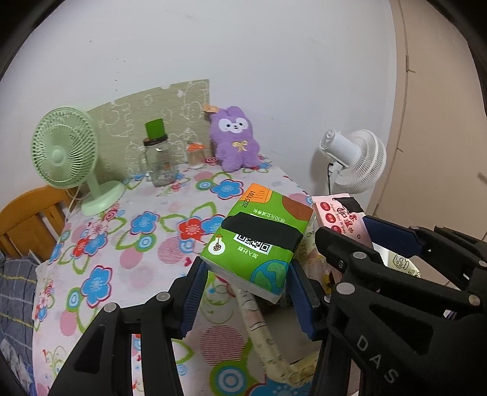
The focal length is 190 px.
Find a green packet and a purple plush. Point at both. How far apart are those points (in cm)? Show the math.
Green packet: at (251, 250), depth ≈ 10.8 cm
Purple plush: at (230, 129), depth ≈ 51.4 cm
Offset across the image ≈ 27.0 cm
Depth offset = 51.4 - 10.8 = 40.6 cm
Total distance = √(offset across the image² + depth offset²) = √(27.0² + 40.6²) = 48.8 cm
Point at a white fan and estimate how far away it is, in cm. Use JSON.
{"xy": [361, 158], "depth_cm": 60.7}
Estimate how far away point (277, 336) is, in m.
0.193
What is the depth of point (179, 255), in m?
0.309
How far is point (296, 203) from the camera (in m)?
0.133
